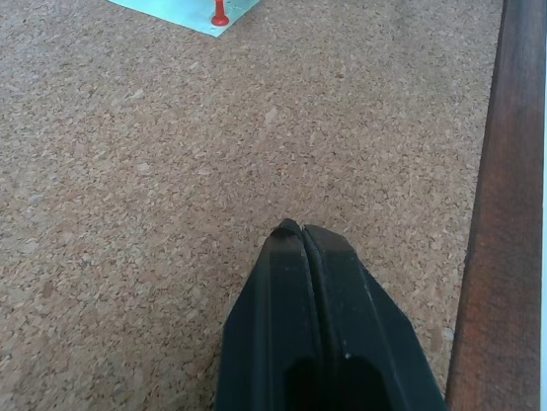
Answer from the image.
What's the range from the camera to the pushpin @ 219,6?
=> ~16.4 centimetres
When you look at this photo, can you tell me which of the two, the spot at pixel 360,62 or the spot at pixel 544,148, is positioned farther away from the camera that took it?
=> The spot at pixel 360,62
The pushpin @ 219,6 to the spot at pixel 62,62, how far?
=> ~6.8 centimetres
Which is closer to where the photo was taken from, the spot at pixel 62,62 or the spot at pixel 283,179?
=> The spot at pixel 283,179
Please give distance of the spot at pixel 283,179 from the spot at pixel 430,119.
=> ~6.0 centimetres
depth check: the spot at pixel 71,80 vs the spot at pixel 265,27, which is farther
=> The spot at pixel 265,27
